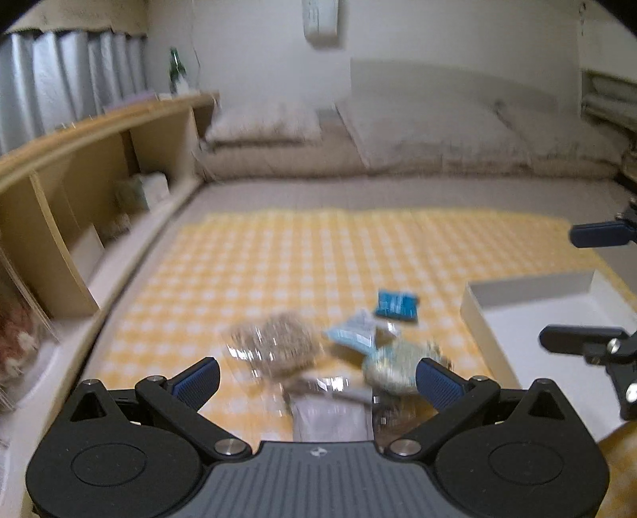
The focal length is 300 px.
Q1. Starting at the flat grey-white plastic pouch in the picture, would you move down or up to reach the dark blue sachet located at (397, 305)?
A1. up

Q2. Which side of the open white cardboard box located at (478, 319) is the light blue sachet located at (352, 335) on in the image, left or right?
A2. left

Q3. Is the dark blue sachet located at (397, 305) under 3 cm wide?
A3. nope

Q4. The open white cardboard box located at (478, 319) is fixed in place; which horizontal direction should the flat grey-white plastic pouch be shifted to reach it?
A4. right

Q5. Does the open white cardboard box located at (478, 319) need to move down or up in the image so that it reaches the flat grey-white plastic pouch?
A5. down

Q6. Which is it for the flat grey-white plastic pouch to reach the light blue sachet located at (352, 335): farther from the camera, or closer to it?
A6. farther

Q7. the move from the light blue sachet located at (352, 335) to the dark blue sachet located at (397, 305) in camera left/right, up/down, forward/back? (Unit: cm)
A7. right: 7.1 cm, up: 3.2 cm, forward: 6.3 cm

